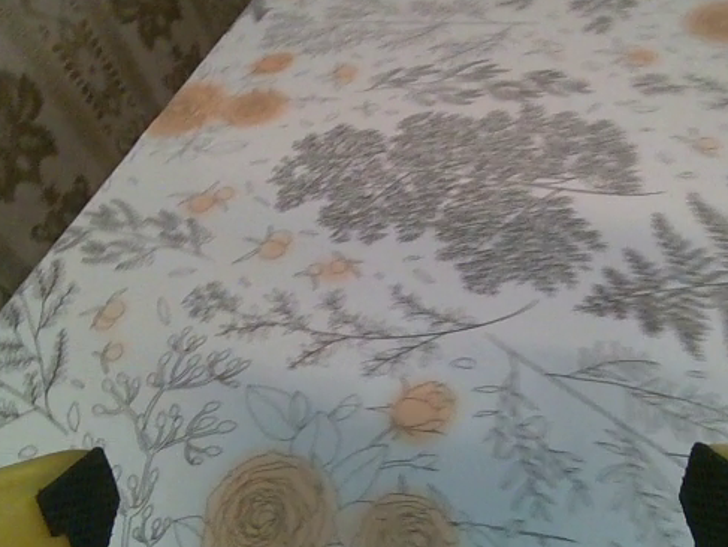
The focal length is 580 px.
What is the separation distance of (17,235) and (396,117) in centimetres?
21.0

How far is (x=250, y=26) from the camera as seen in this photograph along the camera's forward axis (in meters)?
0.35

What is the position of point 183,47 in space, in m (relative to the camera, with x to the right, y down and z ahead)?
(-0.126, -0.159, 0.408)

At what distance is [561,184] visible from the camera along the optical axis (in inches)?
9.07

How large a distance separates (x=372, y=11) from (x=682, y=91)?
0.18 metres

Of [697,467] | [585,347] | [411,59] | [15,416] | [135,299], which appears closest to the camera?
[697,467]

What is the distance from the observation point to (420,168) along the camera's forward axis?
251mm

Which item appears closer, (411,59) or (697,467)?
(697,467)

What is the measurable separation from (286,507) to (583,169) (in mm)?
169

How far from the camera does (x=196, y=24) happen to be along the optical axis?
41.7 centimetres

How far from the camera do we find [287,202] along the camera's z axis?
0.25 meters

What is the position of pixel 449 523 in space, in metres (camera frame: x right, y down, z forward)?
(0.024, 0.069, 0.161)

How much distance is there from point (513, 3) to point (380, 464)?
0.870ft

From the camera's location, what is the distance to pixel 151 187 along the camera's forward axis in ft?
0.90

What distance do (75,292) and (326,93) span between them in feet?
0.49

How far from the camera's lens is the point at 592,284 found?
200mm

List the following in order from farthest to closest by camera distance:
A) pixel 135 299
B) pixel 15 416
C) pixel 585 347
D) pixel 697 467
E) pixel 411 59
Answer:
pixel 411 59 > pixel 135 299 > pixel 15 416 > pixel 585 347 > pixel 697 467

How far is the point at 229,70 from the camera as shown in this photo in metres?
0.33

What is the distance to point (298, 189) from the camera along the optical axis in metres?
0.26

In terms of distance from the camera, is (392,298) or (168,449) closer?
(168,449)

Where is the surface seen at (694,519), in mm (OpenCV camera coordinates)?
(52, 39, 90)

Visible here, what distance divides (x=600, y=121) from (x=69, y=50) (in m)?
0.28
